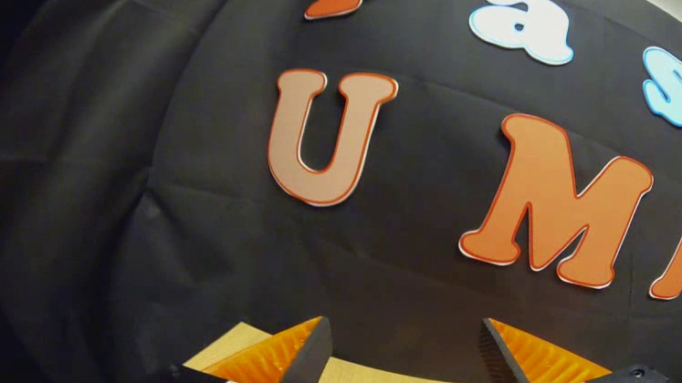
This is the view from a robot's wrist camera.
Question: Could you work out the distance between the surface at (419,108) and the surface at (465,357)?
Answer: around 23.2 inches

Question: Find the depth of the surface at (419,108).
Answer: around 19.1 inches

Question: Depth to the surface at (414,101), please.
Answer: around 19.2 inches

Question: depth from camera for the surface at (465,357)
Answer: around 19.3 inches

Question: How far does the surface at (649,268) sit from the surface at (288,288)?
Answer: around 31.3 inches

